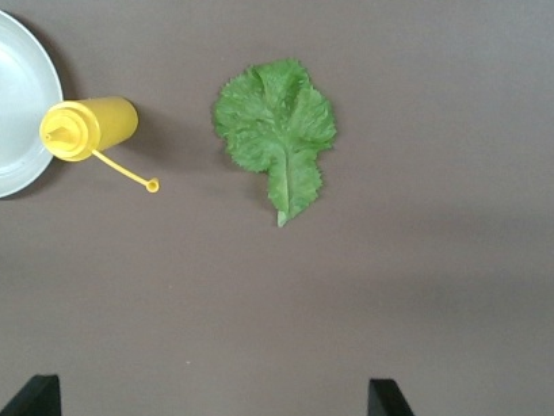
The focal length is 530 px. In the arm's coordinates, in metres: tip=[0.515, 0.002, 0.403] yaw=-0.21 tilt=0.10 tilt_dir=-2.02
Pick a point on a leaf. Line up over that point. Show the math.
Leaf: at (272, 119)
Where the gripper would land: (248, 176)
Offset right in the image ≈ 0.026 m
Offset up in the image ≈ 0.061 m
Image right, in the arm's axes = (cos(yaw), sin(yaw)) = (cos(-0.21), sin(-0.21)) = (0.978, -0.208)
Image up, in the arm's axes = (-sin(yaw), cos(yaw)) = (0.208, 0.978)
Move = offset right · image right + offset up · image up = 0.026 · (0.978, -0.208) + 0.061 · (0.208, 0.978) = (0.038, 0.054) m
Target = tip + move = (0.515, 0.002) + (0.038, 0.054) = (0.553, 0.056) m
Length of the move = √(0.038² + 0.054²) = 0.066 m
Lined up already (within 0.02 m)? 0.066 ≥ 0.02, so no
